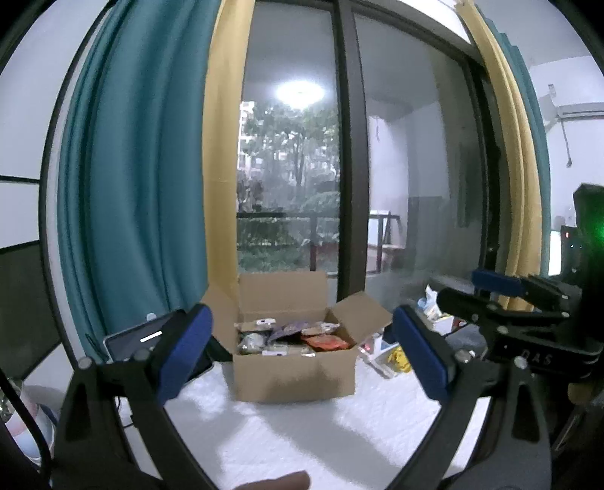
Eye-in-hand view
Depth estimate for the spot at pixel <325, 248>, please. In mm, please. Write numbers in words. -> six hundred ninety-six millimetres
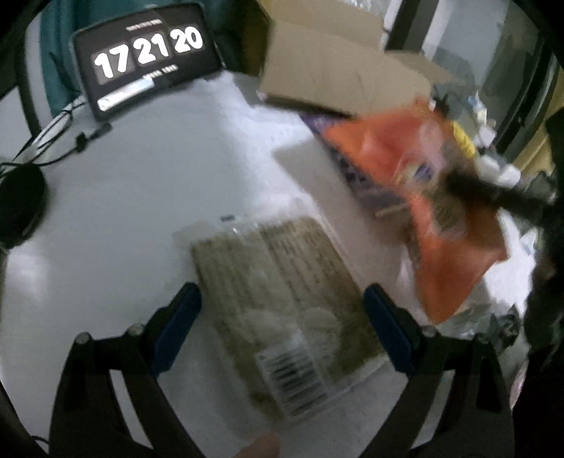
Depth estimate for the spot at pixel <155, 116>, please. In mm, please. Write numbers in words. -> two hundred fifteen millimetres
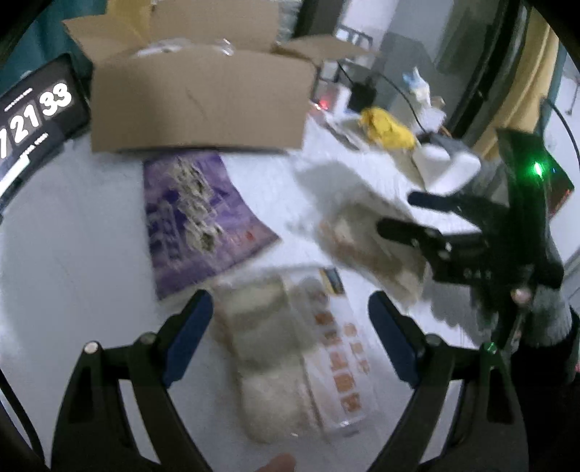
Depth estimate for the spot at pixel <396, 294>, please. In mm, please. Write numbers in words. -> one hundred seventy-seven millimetres
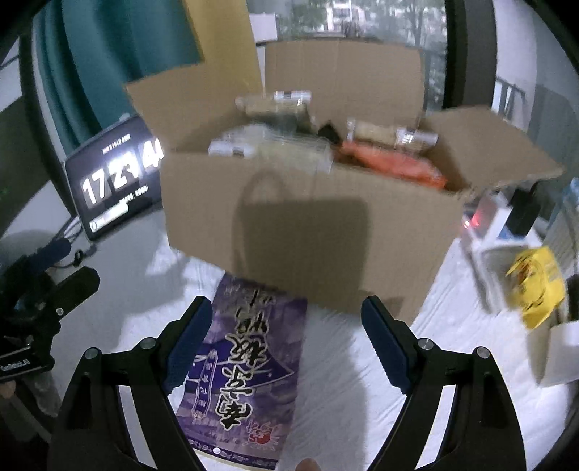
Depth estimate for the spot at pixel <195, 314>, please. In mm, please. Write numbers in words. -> ninety-three millimetres
